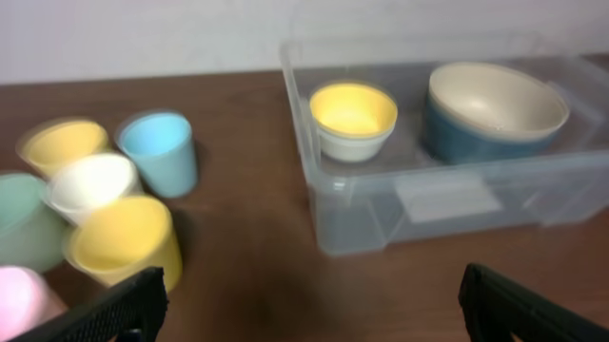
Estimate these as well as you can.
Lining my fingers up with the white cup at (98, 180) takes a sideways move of 0.224 metres left.
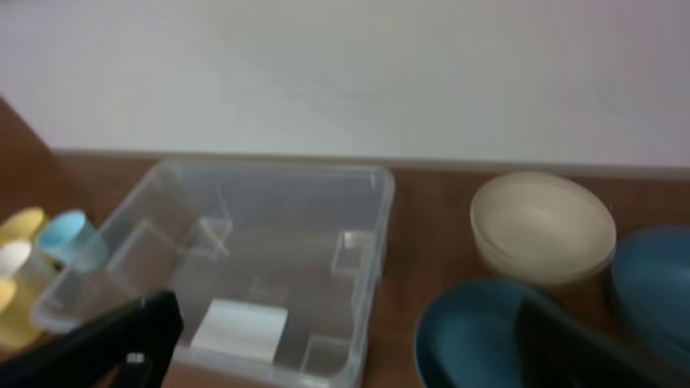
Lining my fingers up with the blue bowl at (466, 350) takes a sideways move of 0.145 metres right.
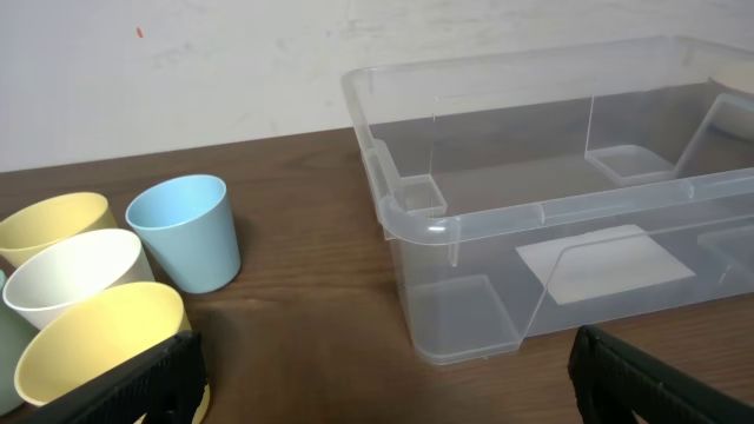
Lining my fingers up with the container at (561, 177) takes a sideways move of 0.212 metres right.
